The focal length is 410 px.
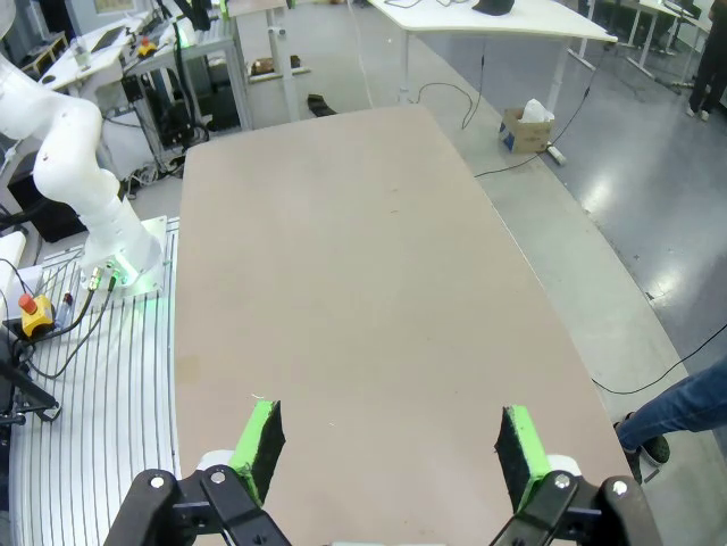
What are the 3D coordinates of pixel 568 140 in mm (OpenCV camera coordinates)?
(1387, -1018, 2414)

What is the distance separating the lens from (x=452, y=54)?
10.535 ft

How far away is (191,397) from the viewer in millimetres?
547

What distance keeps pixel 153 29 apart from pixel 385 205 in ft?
7.619

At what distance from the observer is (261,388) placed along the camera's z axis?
55.6cm

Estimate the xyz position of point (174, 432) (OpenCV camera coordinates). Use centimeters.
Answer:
(-34.3, 25.6, 65.2)

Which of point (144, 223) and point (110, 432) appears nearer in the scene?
point (110, 432)

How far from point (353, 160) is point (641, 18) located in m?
4.575

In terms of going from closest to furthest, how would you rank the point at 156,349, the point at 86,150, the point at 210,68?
1. the point at 86,150
2. the point at 156,349
3. the point at 210,68

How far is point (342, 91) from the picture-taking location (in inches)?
105.98

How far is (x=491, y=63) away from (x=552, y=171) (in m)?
1.536

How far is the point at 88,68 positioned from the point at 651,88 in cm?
467.9

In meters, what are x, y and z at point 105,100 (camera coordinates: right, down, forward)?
(-1.535, -1.122, 1.895)

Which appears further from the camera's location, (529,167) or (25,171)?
(529,167)

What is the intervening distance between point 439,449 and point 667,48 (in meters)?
5.650

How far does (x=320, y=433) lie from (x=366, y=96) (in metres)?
2.619

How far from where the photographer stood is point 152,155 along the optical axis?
2112 millimetres

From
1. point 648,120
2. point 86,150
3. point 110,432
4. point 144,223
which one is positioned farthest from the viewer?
point 648,120

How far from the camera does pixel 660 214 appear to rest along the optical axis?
2.015m

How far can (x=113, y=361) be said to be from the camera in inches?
28.83

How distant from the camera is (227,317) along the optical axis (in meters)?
0.624

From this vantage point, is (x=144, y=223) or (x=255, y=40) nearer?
(x=144, y=223)

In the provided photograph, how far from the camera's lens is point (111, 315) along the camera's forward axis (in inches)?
31.36
